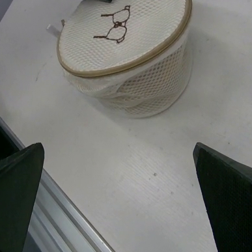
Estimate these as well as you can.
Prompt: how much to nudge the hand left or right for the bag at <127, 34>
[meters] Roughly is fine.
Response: 0.01 m right.

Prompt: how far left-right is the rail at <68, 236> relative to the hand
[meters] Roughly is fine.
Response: 0.07 m left.

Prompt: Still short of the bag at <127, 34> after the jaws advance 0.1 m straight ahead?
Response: Yep.

